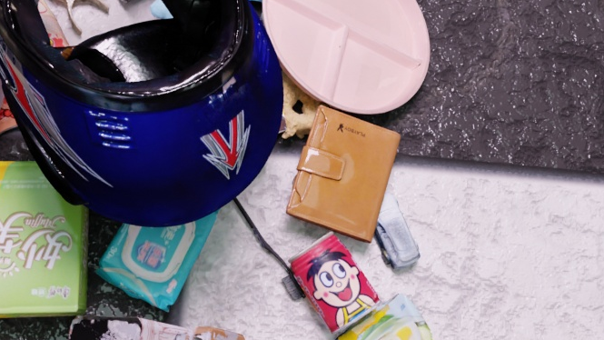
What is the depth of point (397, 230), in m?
0.941
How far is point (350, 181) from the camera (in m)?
0.927
